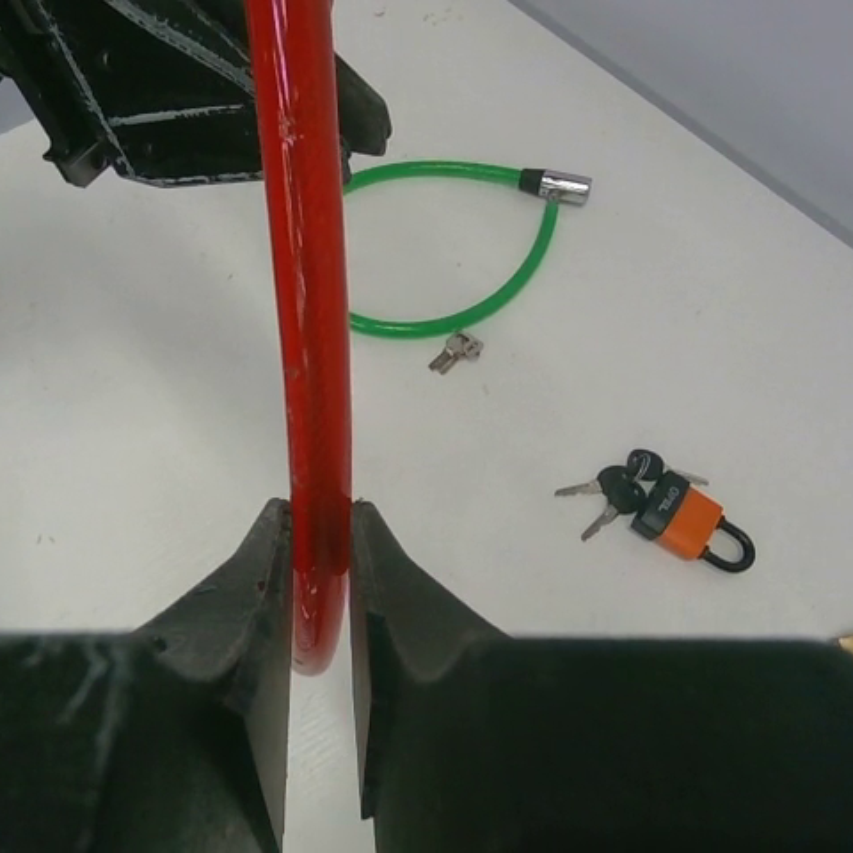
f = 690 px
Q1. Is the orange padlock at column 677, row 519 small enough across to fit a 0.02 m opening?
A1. No.

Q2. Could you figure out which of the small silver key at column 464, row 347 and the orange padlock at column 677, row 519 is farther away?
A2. small silver key

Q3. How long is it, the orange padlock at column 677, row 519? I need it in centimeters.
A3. 7.6

